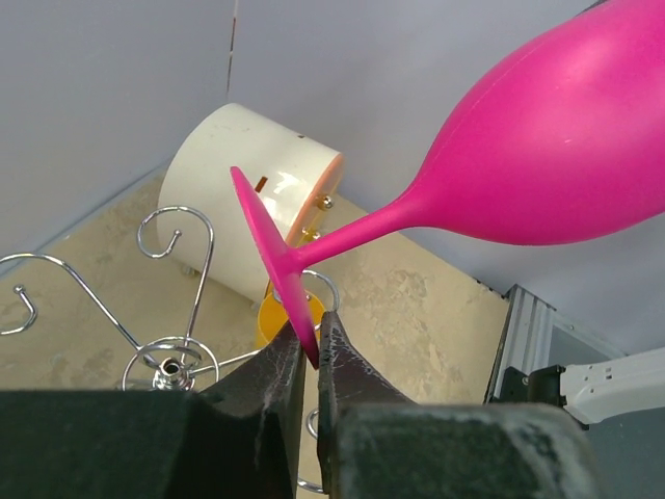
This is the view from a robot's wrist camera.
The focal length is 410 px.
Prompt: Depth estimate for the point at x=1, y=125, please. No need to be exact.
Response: I'd say 47 centimetres.

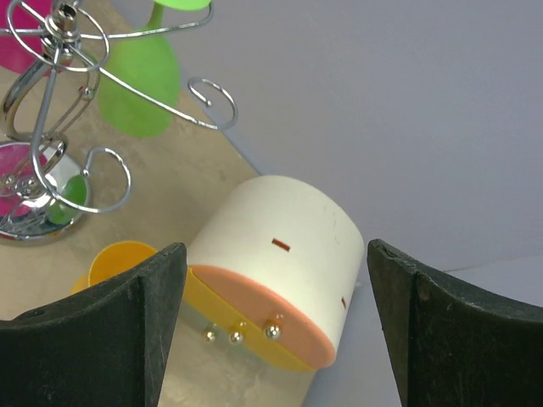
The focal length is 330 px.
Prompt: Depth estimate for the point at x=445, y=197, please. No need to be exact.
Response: I'd say 58 centimetres.

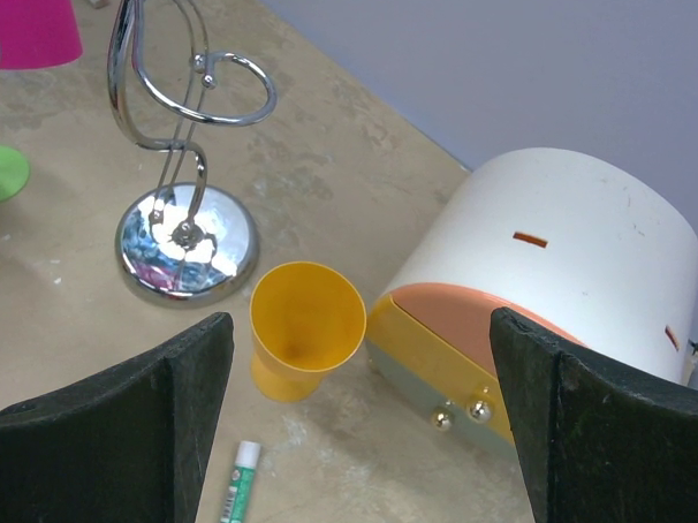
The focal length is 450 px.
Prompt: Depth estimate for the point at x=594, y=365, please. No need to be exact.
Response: I'd say 9 centimetres.

